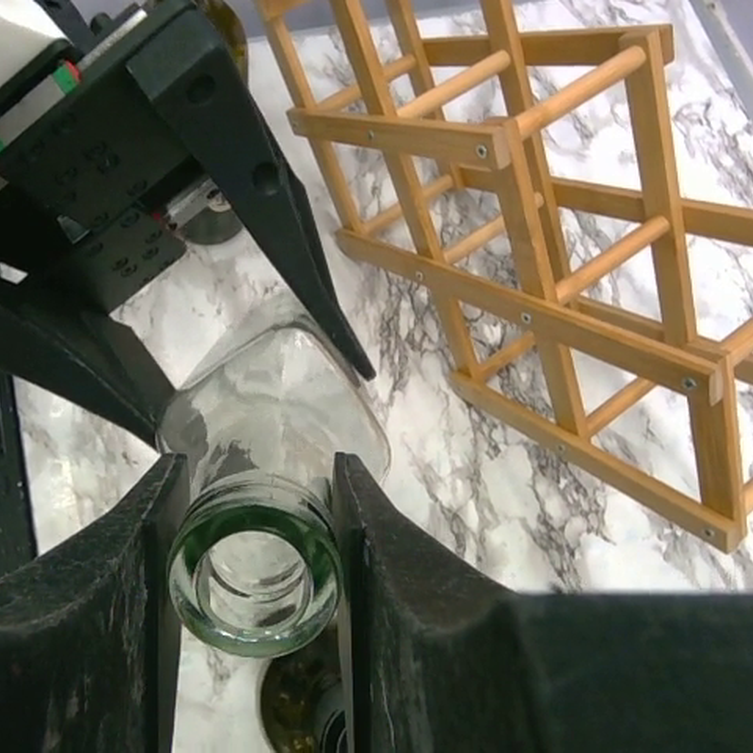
- I need to know whether the bottle @ <264, 584> is less than 5cm from the hand's fingertips. Return JSON.
- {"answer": true}
- From the fingertips, how far forward (along the gripper axis) is the wooden wine rack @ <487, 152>? Report lengths in cm. No need to be exact. Return JSON.
- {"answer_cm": 23}
- Looking at the image, how far left or right of the fingertips is the wooden wine rack? Report lengths in cm. No need to be exact. Return JSON. Count left as positive.
- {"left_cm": -11}
